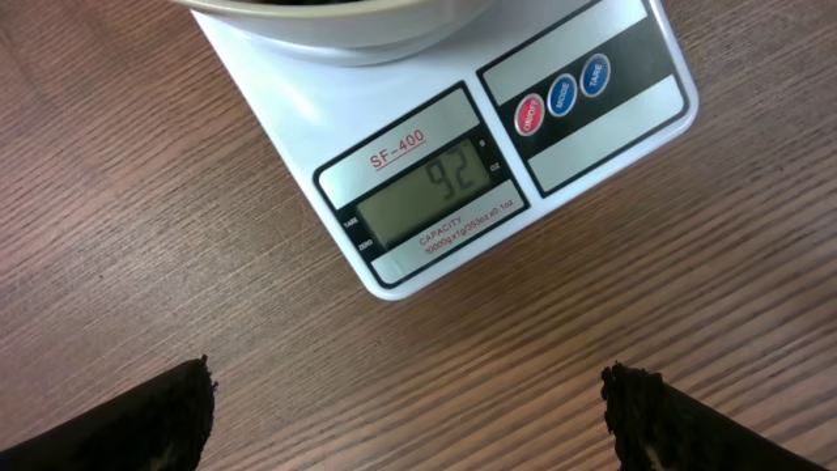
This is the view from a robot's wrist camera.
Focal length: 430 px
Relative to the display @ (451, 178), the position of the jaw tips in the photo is lower.
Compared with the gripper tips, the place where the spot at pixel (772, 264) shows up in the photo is higher.
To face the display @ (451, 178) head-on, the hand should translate 1.3 cm right and 2.0 cm up.
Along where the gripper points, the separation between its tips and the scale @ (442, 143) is 9.0 cm.
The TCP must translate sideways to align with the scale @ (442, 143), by 0.9 cm right.
